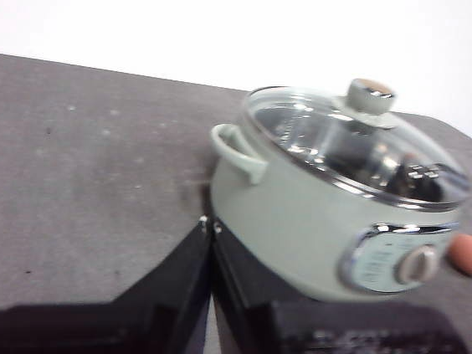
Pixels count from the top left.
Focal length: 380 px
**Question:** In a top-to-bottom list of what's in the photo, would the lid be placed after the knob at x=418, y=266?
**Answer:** no

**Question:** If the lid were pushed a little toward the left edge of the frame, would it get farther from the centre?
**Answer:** no

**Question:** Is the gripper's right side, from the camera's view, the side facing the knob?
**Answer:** yes

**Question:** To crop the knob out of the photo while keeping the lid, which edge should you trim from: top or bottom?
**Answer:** bottom

